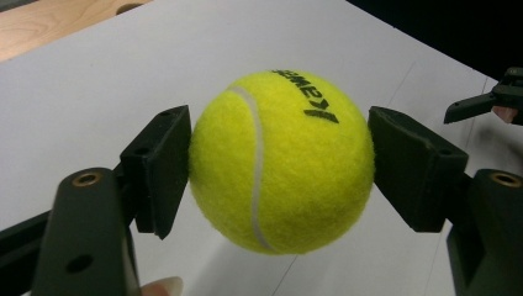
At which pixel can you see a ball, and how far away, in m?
(x=280, y=162), 0.064 m
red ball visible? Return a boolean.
false
